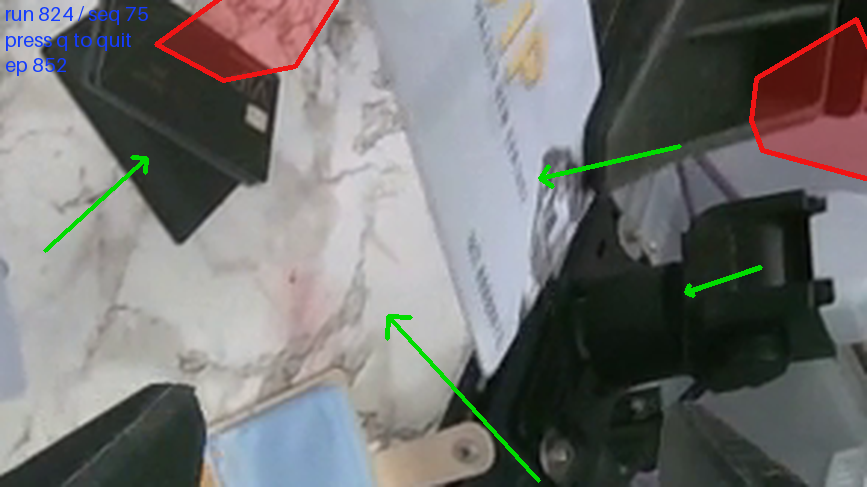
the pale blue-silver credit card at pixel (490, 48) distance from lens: 0.161 meters
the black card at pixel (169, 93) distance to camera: 0.440 meters
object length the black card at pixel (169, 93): 0.086 meters
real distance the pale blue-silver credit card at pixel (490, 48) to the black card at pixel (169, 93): 0.305 meters
